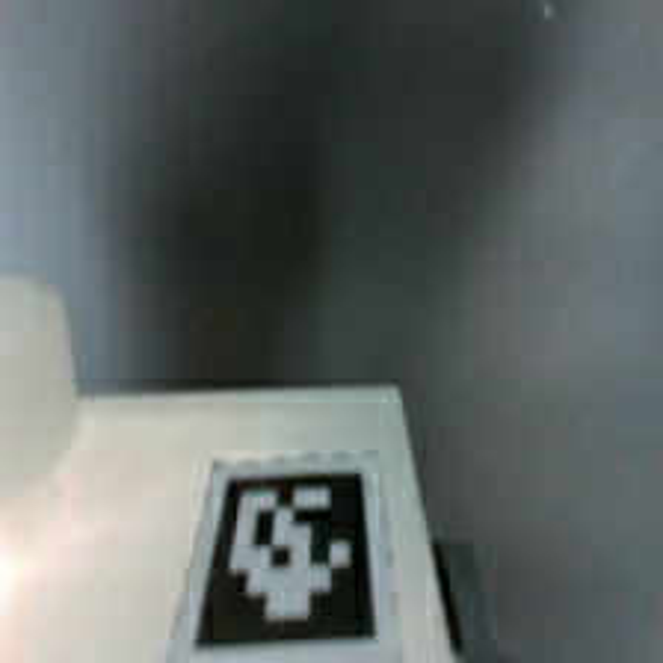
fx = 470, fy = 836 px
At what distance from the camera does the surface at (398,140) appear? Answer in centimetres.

~11.5 centimetres

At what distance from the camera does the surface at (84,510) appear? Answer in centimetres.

~8.7 centimetres

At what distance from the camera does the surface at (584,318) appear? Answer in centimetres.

~12.6 centimetres

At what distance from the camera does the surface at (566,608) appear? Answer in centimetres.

~14.8 centimetres

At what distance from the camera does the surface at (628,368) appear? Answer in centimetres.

~12.9 centimetres

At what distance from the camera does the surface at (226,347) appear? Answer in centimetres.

~12.7 centimetres

